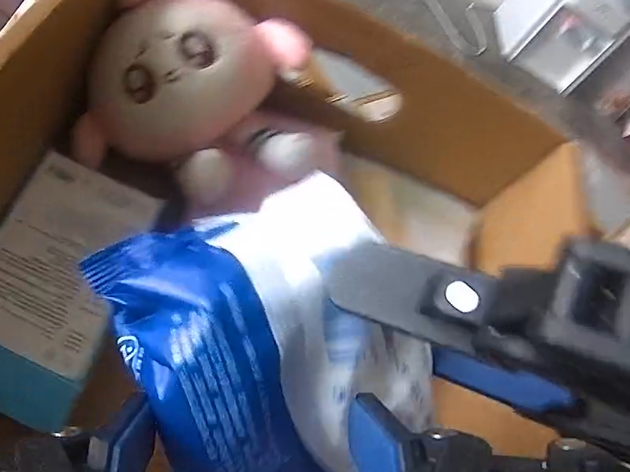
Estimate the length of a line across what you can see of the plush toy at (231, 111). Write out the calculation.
True size: about 12.8 cm
Edges: (94, 56), (314, 144)
Size in the image = sqrt((314 - 94)^2 + (144 - 56)^2) = 237 px
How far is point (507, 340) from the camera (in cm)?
10.8
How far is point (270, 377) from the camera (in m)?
0.139
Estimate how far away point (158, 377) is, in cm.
13.4
